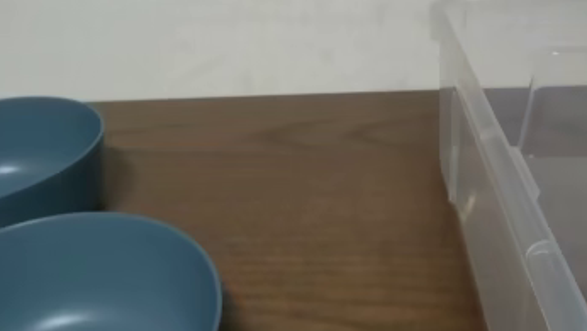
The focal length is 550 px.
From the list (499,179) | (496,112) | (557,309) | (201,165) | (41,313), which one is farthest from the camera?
(201,165)

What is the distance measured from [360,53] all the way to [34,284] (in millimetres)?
400

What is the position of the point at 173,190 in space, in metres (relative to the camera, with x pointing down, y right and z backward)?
(0.021, -0.098, -0.463)

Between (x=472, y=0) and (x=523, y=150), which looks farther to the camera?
(x=523, y=150)

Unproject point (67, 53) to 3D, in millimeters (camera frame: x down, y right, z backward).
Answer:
(-119, -239, -606)

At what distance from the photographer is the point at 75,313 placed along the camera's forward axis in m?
0.324

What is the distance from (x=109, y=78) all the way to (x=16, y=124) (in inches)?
6.18

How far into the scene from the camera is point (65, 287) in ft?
1.062

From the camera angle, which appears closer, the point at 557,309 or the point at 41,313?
the point at 557,309

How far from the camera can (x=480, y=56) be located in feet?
1.431

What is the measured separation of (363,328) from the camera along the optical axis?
319mm

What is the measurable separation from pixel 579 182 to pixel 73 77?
518 mm

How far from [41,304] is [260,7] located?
0.367 metres

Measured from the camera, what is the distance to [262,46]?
59.6cm

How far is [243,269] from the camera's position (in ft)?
1.222

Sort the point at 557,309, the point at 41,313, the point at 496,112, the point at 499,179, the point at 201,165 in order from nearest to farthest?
the point at 557,309
the point at 499,179
the point at 41,313
the point at 496,112
the point at 201,165

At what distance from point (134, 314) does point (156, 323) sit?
16 mm

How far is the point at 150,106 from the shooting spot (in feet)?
2.020

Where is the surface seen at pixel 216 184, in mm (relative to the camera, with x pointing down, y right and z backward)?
(16, -64, -468)

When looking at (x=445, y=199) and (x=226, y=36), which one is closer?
(x=445, y=199)

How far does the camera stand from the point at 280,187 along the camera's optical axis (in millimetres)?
456

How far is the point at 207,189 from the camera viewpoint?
46.3 cm

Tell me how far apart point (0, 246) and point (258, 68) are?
0.356 m
